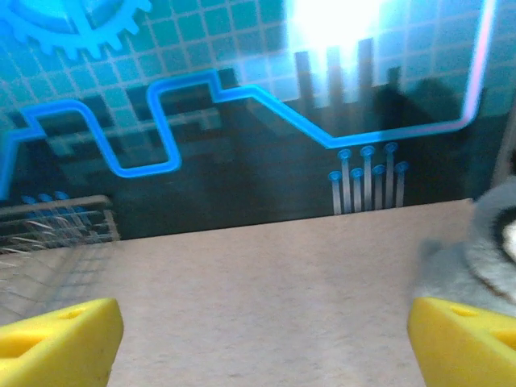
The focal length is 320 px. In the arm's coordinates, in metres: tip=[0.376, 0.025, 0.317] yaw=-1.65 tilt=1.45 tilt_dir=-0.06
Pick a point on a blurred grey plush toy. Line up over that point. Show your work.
Blurred grey plush toy: pixel (488, 251)
Where the gripper would land: below the image
Error right in the image ≈ 0.164 m
Error up in the image ≈ 0.132 m
Image right, in the arm's axes = (cos(yaw), sin(yaw)) = (cos(-1.65), sin(-1.65)) = (-0.079, -0.997)
Image up, in the arm's axes = (-sin(yaw), cos(yaw)) = (0.997, -0.079)
Move = error right · image right + error up · image up = 0.164 · (-0.079, -0.997) + 0.132 · (0.997, -0.079) = (0.119, -0.174) m
New position = tip + move = (0.376, 0.025) + (0.119, -0.174) = (0.495, -0.149) m
Length of the move = √(0.119² + (-0.174)²) = 0.211 m
Lined up to begin with (within 0.02 m)? 0.211 ≥ 0.02, so no
